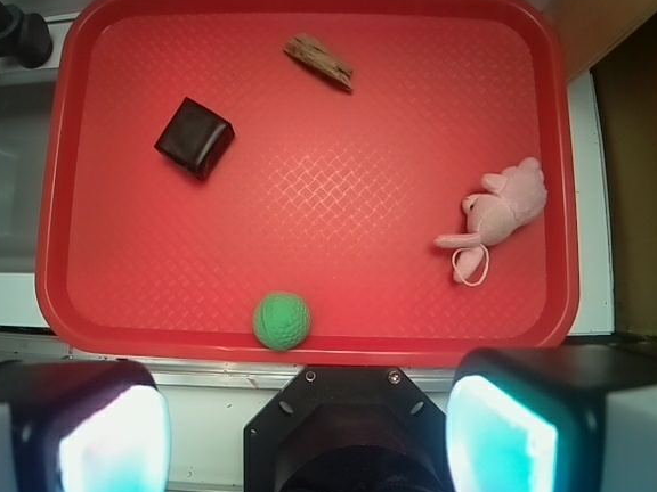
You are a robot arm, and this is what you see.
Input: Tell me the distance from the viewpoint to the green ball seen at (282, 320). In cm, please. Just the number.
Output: 26.0
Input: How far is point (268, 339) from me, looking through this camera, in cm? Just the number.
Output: 26.2
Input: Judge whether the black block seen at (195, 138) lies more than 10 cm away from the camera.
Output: Yes.
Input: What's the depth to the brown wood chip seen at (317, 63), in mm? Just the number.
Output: 302
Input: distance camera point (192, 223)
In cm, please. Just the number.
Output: 29.3
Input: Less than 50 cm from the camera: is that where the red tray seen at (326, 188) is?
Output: Yes.
